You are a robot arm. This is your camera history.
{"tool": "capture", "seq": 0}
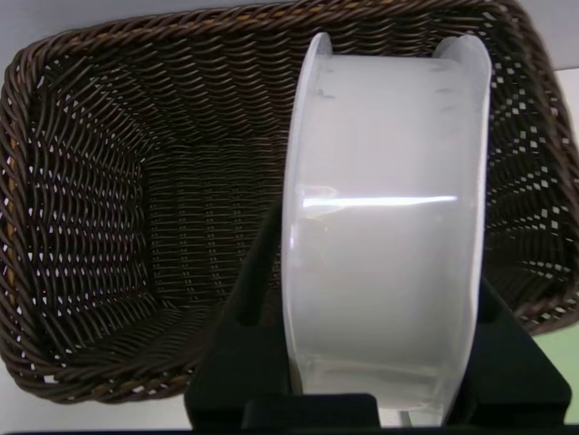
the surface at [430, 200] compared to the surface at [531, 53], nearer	The surface at [430, 200].
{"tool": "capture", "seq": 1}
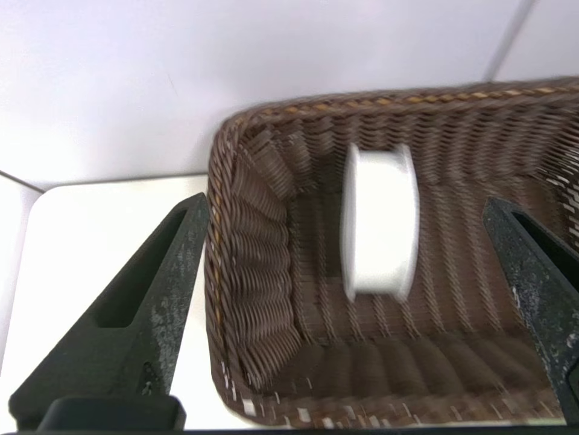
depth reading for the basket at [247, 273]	263 millimetres.
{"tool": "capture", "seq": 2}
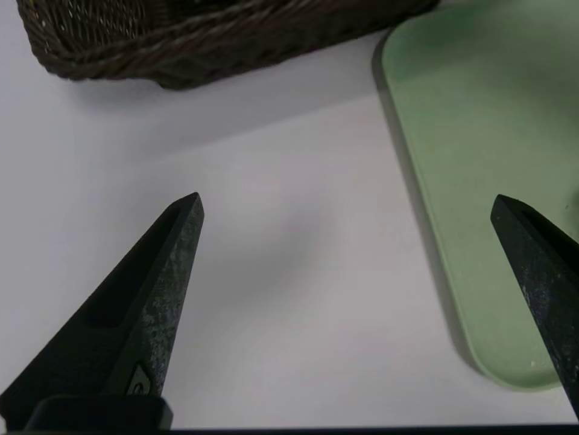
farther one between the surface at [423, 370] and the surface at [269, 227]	The surface at [269, 227].
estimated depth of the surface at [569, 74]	264 millimetres.
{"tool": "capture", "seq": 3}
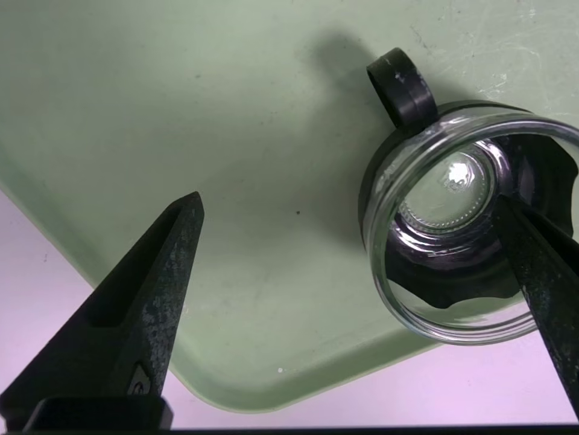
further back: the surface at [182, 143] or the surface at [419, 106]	The surface at [182, 143].
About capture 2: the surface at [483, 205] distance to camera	261 millimetres.
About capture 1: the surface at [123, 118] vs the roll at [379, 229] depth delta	67 millimetres.
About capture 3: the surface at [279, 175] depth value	159 millimetres.
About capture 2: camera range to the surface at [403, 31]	288 millimetres.
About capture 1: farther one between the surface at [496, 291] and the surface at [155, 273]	The surface at [496, 291].
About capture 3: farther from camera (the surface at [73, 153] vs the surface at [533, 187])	The surface at [73, 153].
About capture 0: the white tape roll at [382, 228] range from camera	70 millimetres.
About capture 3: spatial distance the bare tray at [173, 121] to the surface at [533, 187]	137 millimetres.
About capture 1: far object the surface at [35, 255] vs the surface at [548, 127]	The surface at [35, 255].
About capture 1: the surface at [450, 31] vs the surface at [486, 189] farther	The surface at [486, 189].
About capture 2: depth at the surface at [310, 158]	298 millimetres.
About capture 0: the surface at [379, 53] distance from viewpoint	251 millimetres.
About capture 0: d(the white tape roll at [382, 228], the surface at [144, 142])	272 millimetres.
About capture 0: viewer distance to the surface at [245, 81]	262 millimetres.
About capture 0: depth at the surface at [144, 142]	304 millimetres.
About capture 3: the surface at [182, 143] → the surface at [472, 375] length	187 millimetres.
